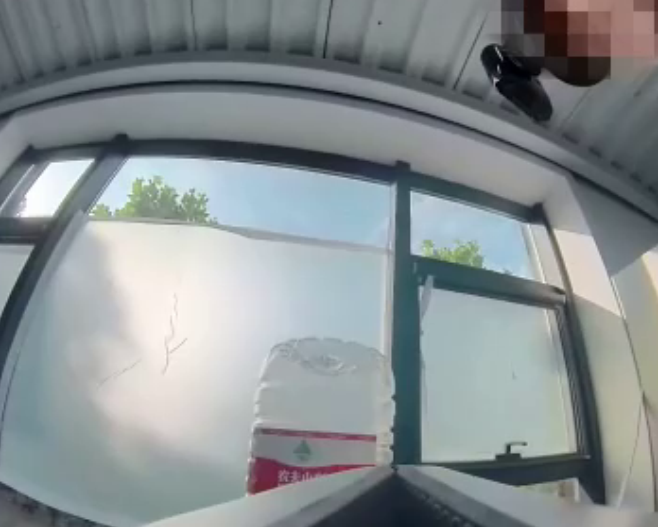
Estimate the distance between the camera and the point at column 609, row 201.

1.32 m.

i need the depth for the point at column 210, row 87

1.41 m.

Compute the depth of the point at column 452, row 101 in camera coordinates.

1.34 m.

